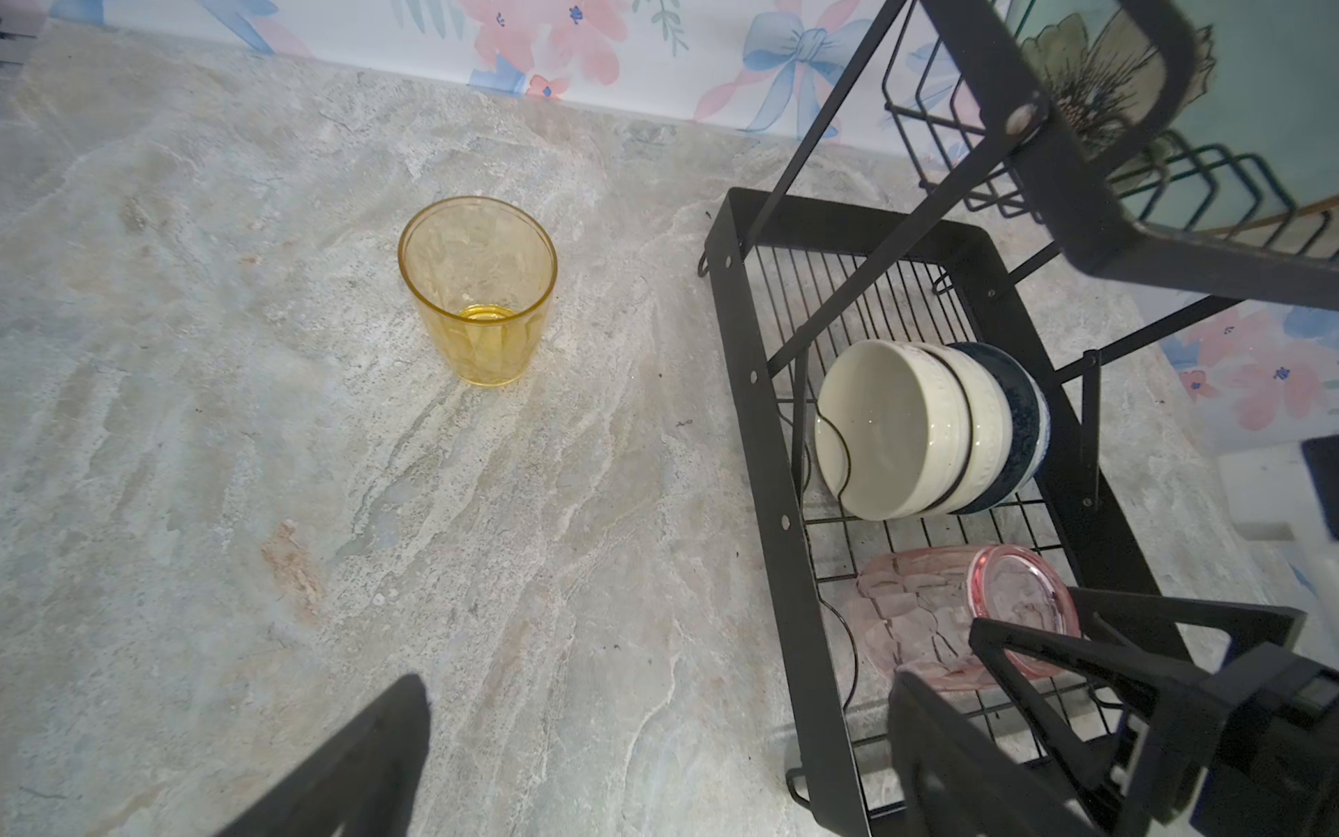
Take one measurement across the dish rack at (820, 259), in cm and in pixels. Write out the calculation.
Physical span ~ 38.6 cm
Edges: (728, 192), (1130, 527)
Apparent span = sqrt((1130 - 728)**2 + (527 - 192)**2) = 523 px
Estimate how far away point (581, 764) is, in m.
0.26
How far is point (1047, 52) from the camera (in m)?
0.23
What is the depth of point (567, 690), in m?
0.27
